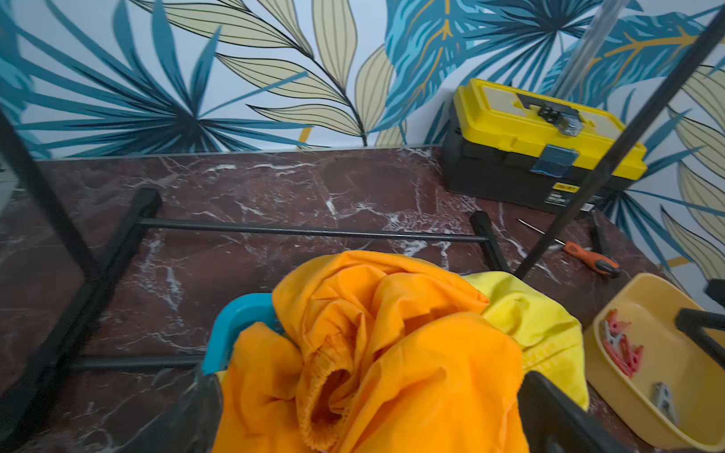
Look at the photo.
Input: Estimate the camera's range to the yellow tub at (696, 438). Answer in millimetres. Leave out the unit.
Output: 368
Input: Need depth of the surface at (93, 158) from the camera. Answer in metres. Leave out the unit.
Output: 0.552
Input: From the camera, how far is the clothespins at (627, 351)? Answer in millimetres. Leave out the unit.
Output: 459
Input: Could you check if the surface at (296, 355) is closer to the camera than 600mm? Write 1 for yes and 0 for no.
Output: 1
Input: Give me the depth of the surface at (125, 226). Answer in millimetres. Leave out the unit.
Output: 423
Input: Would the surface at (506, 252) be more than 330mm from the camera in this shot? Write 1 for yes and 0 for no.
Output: 1
